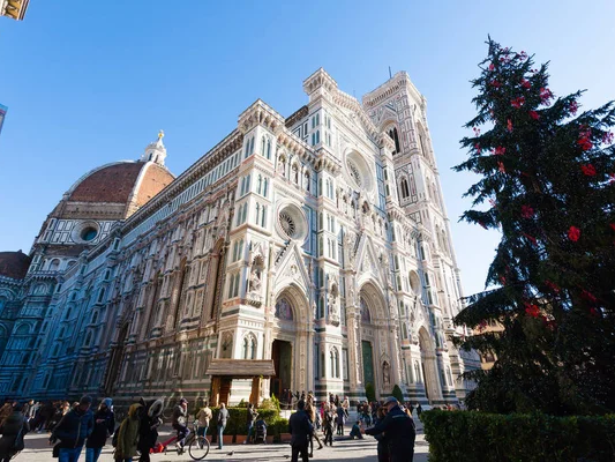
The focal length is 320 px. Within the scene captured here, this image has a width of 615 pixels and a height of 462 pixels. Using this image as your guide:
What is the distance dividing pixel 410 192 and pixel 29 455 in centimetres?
4007

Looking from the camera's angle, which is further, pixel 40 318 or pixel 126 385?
pixel 40 318

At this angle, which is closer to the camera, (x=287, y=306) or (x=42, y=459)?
(x=42, y=459)

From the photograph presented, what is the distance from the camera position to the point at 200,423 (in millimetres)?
9682

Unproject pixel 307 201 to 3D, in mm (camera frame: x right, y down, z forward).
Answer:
(23, -2123, 22863)

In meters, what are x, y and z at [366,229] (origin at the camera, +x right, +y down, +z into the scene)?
(4.87, -0.16, 26.14)

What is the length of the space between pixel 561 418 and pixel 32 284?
193ft

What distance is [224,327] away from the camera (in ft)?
50.5

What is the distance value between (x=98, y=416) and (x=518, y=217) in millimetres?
10267

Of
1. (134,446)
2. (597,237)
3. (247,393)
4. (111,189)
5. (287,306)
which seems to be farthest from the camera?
(111,189)

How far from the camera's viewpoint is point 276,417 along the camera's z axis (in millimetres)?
11835

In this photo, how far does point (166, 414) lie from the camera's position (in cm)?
1720

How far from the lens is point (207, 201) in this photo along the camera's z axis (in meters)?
23.5

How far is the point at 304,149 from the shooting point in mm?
24100

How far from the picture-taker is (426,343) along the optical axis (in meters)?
27.4

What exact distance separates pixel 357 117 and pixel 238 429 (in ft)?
99.7

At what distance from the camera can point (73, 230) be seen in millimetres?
52143

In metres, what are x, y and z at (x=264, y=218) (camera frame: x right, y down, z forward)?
(-2.49, -0.72, 18.79)

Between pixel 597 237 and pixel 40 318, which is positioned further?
pixel 40 318

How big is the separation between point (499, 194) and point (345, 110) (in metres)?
26.2

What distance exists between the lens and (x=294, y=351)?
1798 cm

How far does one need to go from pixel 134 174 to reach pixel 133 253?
39.2m

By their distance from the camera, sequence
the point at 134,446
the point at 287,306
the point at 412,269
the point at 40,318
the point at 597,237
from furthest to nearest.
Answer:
the point at 40,318 > the point at 412,269 > the point at 287,306 > the point at 597,237 > the point at 134,446
